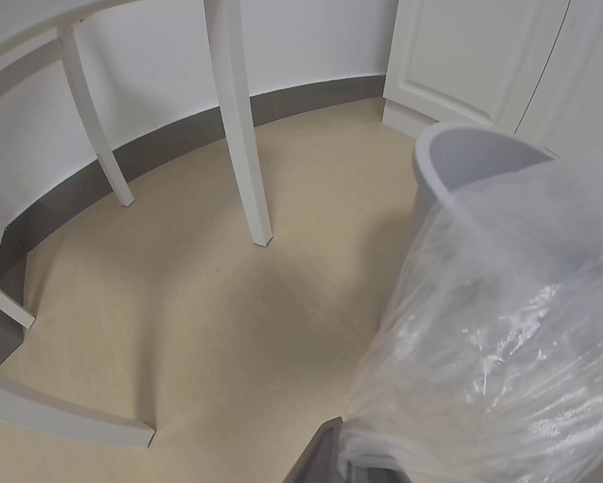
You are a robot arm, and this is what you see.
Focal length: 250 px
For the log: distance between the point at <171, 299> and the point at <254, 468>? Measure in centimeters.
Best guess: 26.7 cm.
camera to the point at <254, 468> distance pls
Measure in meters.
Roughly 0.211 m from the viewpoint.
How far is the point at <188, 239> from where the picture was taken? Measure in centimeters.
Somewhere near 45.6 cm.
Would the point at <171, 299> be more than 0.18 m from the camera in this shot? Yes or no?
yes
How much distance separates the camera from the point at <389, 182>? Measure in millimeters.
Around 551 mm.
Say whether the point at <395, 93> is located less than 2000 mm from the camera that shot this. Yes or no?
yes
